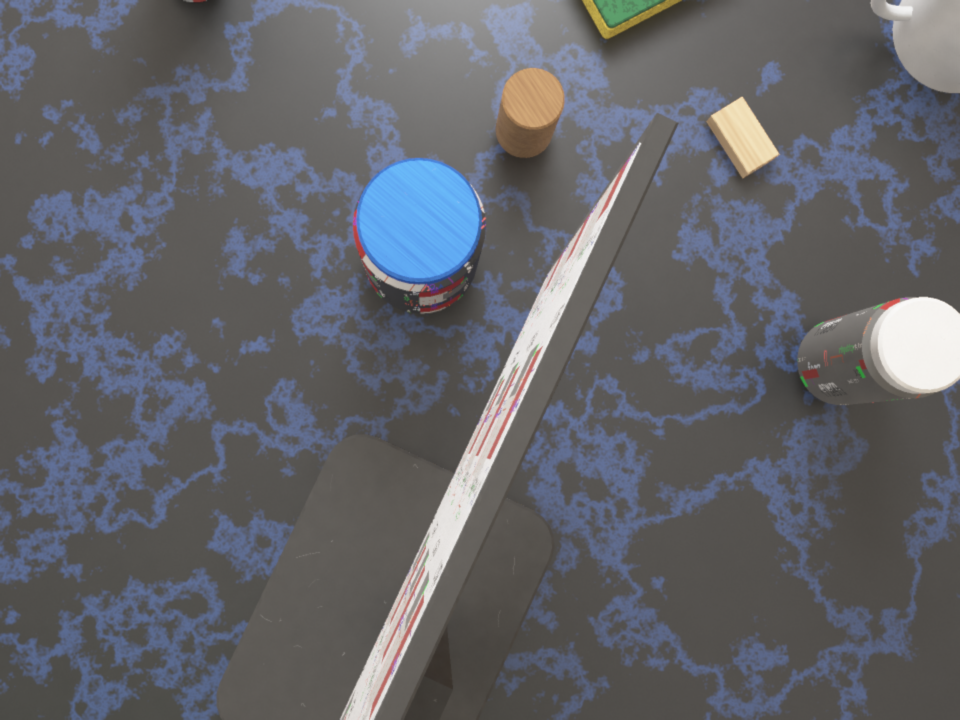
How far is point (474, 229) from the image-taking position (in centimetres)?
65.1

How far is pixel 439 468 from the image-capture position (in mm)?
767

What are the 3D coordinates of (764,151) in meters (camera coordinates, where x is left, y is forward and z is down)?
(-0.202, 0.788, -0.148)

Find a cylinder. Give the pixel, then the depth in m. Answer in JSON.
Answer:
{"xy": [529, 112], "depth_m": 0.723}

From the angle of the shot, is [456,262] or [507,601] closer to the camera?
[456,262]

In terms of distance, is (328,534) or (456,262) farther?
(328,534)

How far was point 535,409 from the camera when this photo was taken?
0.353 m

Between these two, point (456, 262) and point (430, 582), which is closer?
point (430, 582)

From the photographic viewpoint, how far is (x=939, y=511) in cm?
79.0

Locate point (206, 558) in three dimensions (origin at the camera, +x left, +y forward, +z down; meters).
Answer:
(0.188, 0.764, 0.137)

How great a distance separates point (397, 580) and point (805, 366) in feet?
1.045

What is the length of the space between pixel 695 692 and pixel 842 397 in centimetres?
22.8

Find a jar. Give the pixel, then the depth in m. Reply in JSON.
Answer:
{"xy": [419, 234], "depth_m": 0.649}

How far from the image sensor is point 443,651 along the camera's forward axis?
1.879 ft

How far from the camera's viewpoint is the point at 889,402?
79.4 cm

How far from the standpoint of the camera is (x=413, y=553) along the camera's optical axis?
761mm

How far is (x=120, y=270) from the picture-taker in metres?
0.777

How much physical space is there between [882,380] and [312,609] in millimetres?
399

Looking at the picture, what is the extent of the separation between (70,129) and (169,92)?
74 mm
